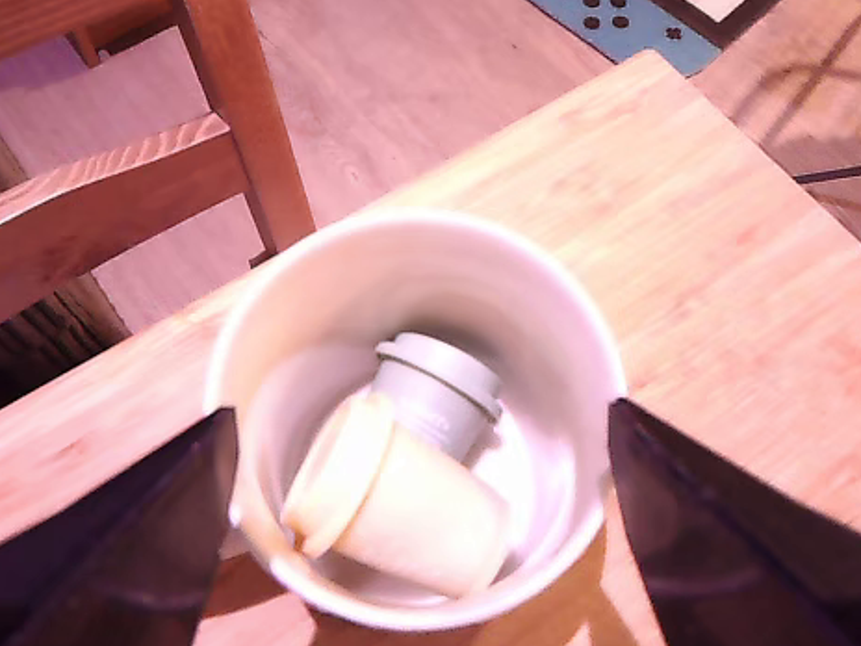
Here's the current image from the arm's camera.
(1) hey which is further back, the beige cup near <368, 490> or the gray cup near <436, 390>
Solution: The gray cup.
